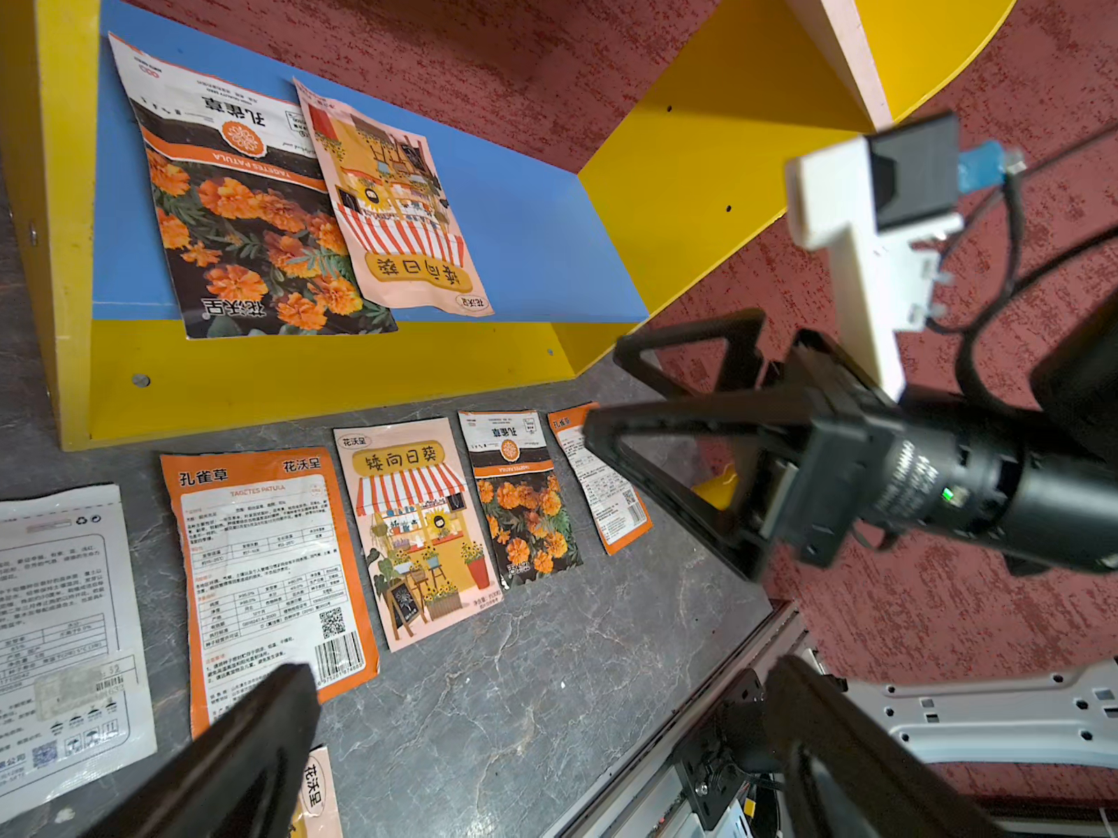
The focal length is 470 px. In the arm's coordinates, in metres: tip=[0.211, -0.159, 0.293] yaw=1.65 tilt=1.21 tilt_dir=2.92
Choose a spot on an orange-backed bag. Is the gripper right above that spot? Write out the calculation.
Orange-backed bag: pixel (267, 548)
Going straight down, the gripper lands at: (236, 753)
Error right in the picture ≈ -0.019 m, after correcting for the viewing angle (in raw pixels, the point is right of the landing spot)
Error up in the picture ≈ 0.111 m
Picture right, in the arm's axes = (cos(yaw), sin(yaw)) = (cos(1.65), sin(1.65)) = (-0.079, 0.997)
Picture up, in the arm's axes = (-sin(yaw), cos(yaw)) = (-0.997, -0.079)
Move = error right * picture right + error up * picture up = -0.019 * (-0.079, 0.997) + 0.111 * (-0.997, -0.079) = (-0.109, -0.028) m
Goal = tip + move = (0.211, -0.159) + (-0.109, -0.028) = (0.102, -0.187) m
Distance to move = sqrt((-0.109)^2 + (-0.028)^2) = 0.113 m
Lined up (within 0.02 m)? 0.113 >= 0.02, so no
